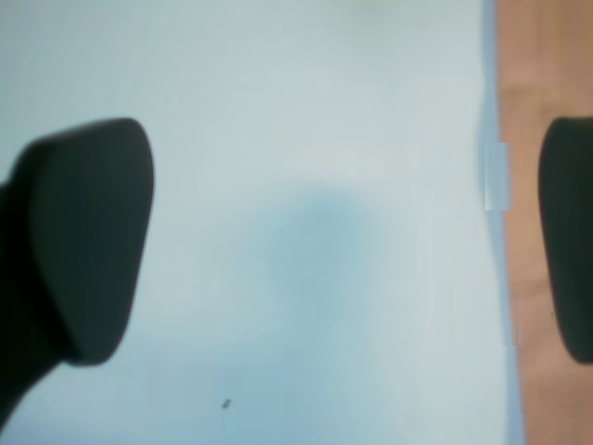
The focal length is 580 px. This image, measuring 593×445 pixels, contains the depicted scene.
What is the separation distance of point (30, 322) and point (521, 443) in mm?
138

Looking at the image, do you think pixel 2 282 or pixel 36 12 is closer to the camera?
pixel 2 282

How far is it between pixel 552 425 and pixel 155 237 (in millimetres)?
140

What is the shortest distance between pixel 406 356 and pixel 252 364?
50 millimetres

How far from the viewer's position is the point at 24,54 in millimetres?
234

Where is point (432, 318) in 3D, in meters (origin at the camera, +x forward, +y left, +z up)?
(0.174, -0.042, -0.029)

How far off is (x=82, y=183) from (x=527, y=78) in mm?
142

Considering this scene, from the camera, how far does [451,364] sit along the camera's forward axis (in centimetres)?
17.1

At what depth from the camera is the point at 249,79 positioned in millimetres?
204

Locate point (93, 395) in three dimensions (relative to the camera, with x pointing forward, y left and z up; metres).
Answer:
(0.203, 0.066, -0.057)

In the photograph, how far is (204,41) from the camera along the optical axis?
0.694 ft

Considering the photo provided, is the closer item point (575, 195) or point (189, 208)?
point (575, 195)

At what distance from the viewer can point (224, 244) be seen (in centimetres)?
19.8

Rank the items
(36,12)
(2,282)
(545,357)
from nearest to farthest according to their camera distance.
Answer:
(2,282), (545,357), (36,12)

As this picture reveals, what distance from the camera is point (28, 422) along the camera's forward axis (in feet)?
0.68

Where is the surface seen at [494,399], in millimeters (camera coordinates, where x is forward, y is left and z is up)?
(166, -58, -52)

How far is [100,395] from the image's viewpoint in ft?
0.66

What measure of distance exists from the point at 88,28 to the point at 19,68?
32mm

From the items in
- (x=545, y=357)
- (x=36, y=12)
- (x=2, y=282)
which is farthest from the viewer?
(x=36, y=12)

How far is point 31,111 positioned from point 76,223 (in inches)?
6.52

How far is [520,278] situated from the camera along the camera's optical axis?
0.17m

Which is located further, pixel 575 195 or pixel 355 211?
pixel 355 211

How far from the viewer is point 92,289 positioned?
0.294 feet
